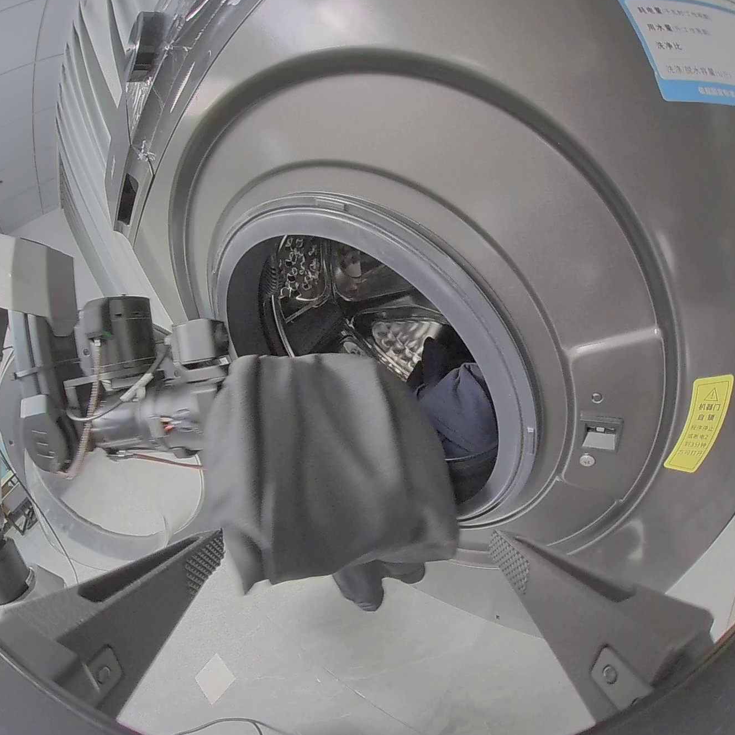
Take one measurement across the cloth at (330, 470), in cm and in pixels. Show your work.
Real size ≈ 12.8 cm
Edges: (328, 353), (333, 573)
Apparent size = √((333 − 328)² + (573 − 353)²) = 220 px
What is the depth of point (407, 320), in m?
0.512
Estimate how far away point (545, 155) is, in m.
0.068
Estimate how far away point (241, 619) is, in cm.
53.2
